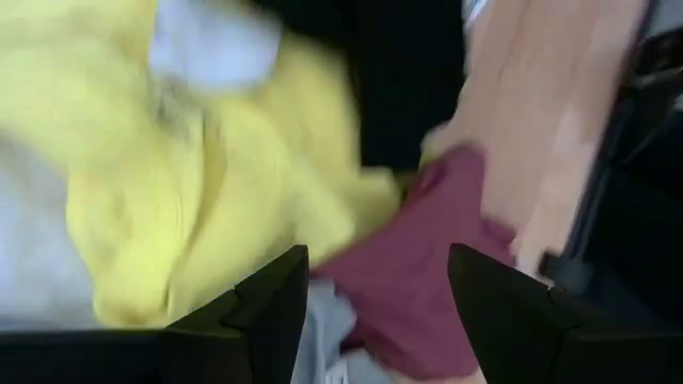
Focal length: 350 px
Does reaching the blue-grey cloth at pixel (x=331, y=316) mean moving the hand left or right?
Left
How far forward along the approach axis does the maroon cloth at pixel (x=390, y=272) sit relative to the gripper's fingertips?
5.5cm
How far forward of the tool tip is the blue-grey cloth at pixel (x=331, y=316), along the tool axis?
5.2cm
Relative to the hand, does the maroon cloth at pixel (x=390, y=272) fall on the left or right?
Right
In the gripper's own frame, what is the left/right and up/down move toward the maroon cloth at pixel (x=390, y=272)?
1.3cm right / 4.1cm down
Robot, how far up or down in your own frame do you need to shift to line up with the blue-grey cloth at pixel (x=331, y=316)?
6.6cm down
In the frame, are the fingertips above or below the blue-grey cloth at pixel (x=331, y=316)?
Above
